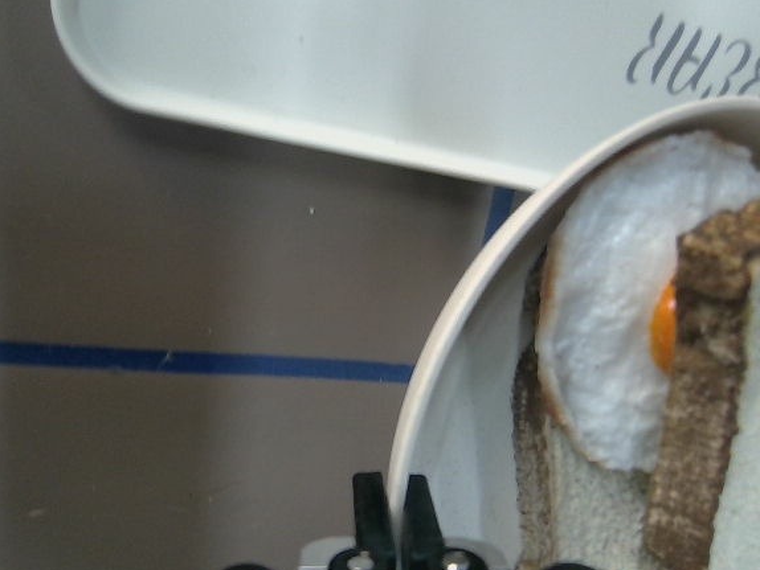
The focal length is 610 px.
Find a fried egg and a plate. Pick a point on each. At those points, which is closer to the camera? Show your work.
Fried egg: pixel (603, 328), depth ~ 15.8 cm
Plate: pixel (475, 77), depth ~ 25.9 cm
Comparison: 15.8 < 25.9
Closer: fried egg
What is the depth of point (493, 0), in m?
0.25
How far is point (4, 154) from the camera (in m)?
0.23
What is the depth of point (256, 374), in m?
0.28
